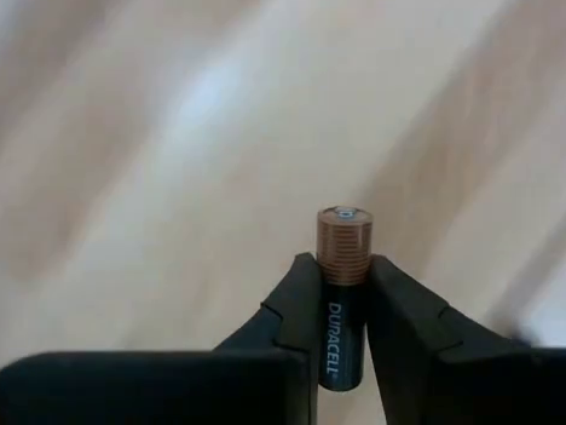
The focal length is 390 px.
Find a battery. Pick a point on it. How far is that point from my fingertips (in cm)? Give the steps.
Where the fingertips would meet: pixel (338, 280), depth ≈ 11.0 cm
Battery: pixel (342, 274), depth ≈ 9.3 cm
Ahead = object depth - fingertip depth = 9.3 - 11.0 = -1.7 cm
Right of the fingertips ≈ 0.0 cm
Down from the fingertips ≈ -0.4 cm
Distance = √(ahead² + right² + down²) = √((-1.7)² + 0.0² + (-0.4)²) = 1.7 cm
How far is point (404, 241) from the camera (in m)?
0.19
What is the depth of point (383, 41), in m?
0.17
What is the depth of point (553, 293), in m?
0.20
